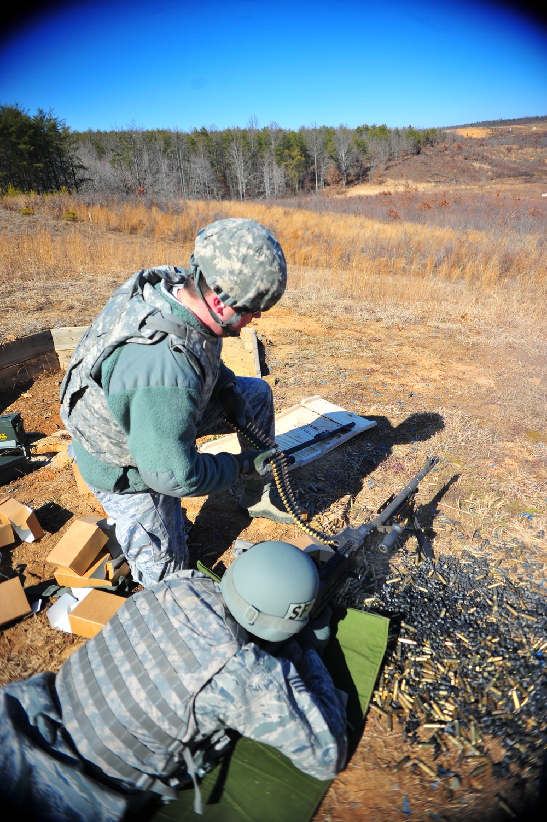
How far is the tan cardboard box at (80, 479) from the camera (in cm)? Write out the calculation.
Edges: (73, 462), (89, 493)
Actual size ≈ 33.4 cm
Size in pixels = sqrt((89 - 73)^2 + (493 - 462)^2) = 35 px
Focal length ≈ 460 px
Distance from the camera = focal length * actual size / size in pixels = 460 * 33.4 / 35 = 439.0 cm
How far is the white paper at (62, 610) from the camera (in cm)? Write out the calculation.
Edges: (67, 593), (58, 629)
Actual size ≈ 25.6 cm
Size in pixels = sqrt((67 - 58)^2 + (629 - 593)^2) = 37 px
Distance from the camera = focal length * actual size / size in pixels = 460 * 25.6 / 37 = 318.3 cm
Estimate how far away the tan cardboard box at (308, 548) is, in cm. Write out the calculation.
Edges: (290, 539), (327, 560)
Actual size ≈ 31.5 cm
Size in pixels = sqrt((327 - 290)^2 + (560 - 539)^2) = 43 px
Distance from the camera = focal length * actual size / size in pixels = 460 * 31.5 / 43 = 337.0 cm
